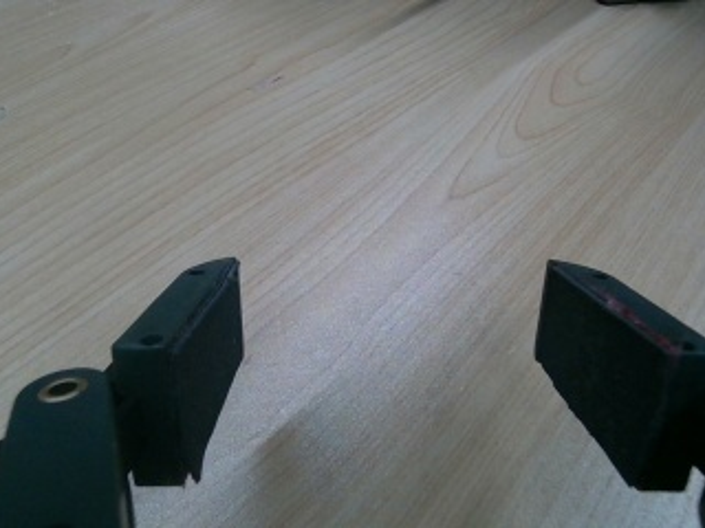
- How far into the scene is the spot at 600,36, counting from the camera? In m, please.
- Its depth is about 0.238 m.
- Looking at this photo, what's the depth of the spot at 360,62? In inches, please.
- I'd say 9.0 in.
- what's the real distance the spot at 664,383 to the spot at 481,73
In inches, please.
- About 7.3 in.
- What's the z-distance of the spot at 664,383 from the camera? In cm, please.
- 6.7 cm or so.
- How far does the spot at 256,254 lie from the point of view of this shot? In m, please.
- It's about 0.155 m away.
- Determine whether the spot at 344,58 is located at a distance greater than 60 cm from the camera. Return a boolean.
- False
